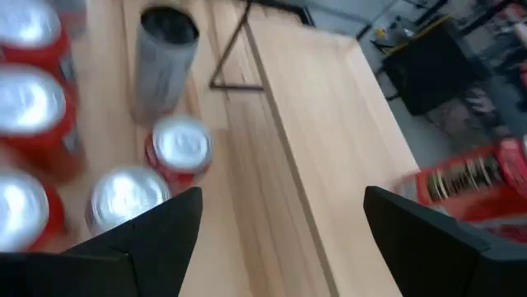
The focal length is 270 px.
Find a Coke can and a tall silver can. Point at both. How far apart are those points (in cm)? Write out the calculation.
Coke can: pixel (178, 143), depth ≈ 24.3 cm
Tall silver can: pixel (169, 33), depth ≈ 24.9 cm
Difference across the image ≈ 10.4 cm
Depth difference = 24.9 - 24.3 = 0.6 cm
Total distance = √(difference across the image² + depth difference²) = √(10.4² + 0.6²) = 10.4 cm
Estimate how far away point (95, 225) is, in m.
0.19
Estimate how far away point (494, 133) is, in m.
2.41
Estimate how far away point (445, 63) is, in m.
1.98
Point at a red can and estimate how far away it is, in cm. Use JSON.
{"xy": [34, 34], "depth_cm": 22.3}
